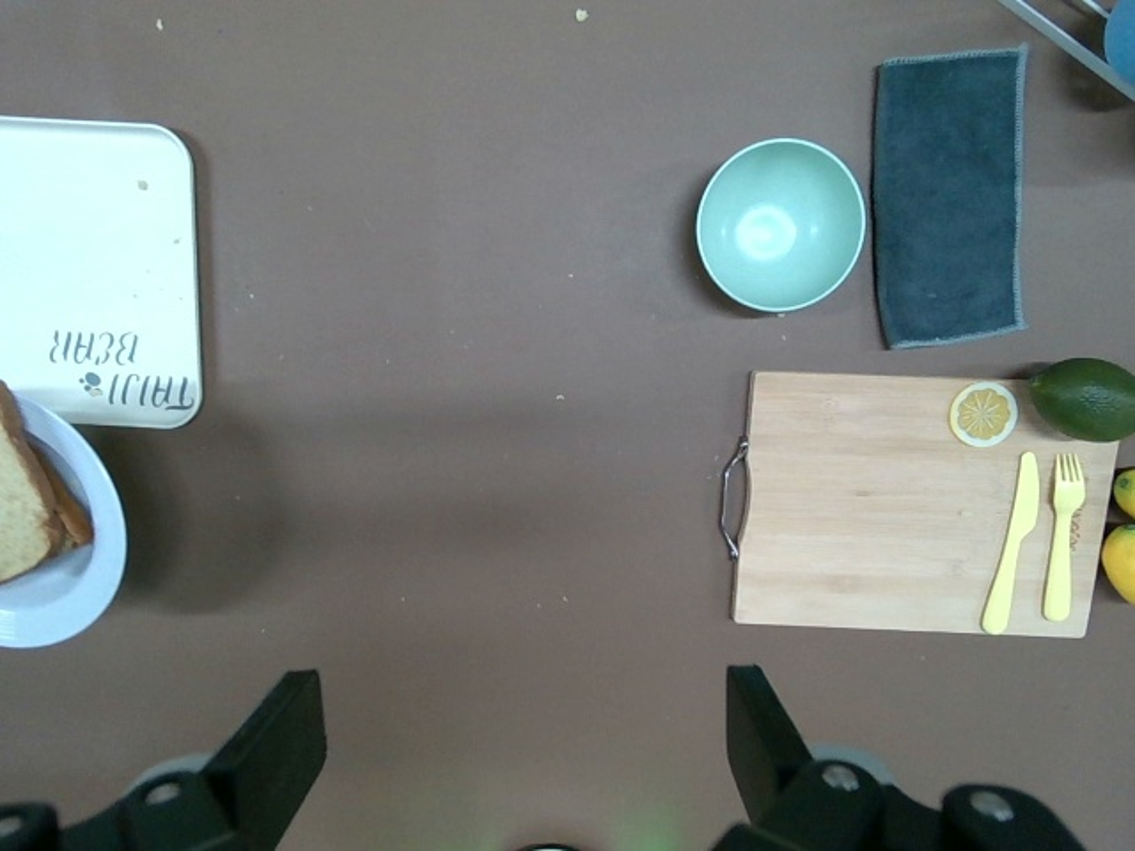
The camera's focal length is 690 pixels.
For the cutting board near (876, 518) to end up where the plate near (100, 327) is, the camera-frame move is 71 cm left, 17 cm up and 1 cm back.
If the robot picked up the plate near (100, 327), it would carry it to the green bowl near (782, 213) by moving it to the right in the frame.
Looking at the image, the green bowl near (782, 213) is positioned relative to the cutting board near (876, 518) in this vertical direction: up.
